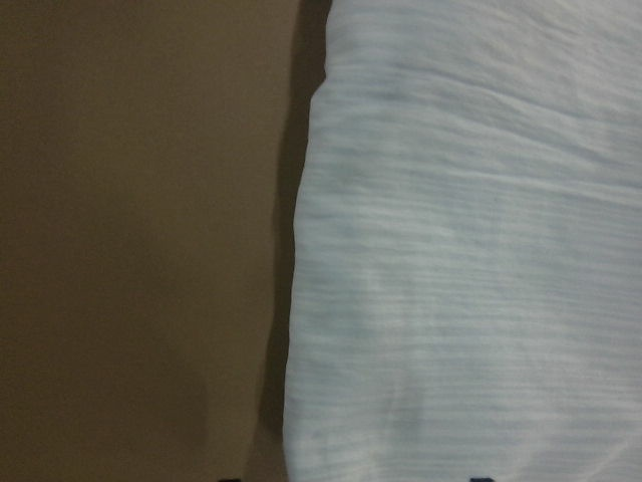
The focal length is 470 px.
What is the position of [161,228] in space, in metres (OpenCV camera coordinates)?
(-0.057, -0.005, 0.165)

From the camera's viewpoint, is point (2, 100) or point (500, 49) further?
point (500, 49)

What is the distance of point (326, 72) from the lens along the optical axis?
17.1 centimetres

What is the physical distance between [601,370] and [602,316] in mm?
23

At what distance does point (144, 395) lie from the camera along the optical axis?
164mm

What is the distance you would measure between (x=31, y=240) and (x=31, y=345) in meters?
0.04

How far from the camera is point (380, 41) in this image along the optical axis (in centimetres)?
16.7

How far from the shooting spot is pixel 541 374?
194 millimetres

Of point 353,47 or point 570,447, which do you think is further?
point 570,447

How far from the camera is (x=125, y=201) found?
0.16 m

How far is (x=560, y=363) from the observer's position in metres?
0.20

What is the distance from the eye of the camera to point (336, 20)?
6.55 inches

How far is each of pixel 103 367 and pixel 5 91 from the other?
0.322 ft

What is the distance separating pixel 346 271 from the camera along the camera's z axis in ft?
0.56

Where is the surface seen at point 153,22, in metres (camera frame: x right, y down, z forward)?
(-0.059, -0.078, 0.164)

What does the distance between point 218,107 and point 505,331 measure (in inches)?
5.61

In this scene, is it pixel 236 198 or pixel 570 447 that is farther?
pixel 570 447

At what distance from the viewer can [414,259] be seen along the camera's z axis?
0.588 ft

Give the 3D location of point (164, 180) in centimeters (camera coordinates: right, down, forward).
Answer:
(-5.6, -2.2, 16.5)

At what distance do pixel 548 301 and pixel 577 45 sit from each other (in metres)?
0.11

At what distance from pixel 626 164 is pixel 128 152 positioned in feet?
0.67
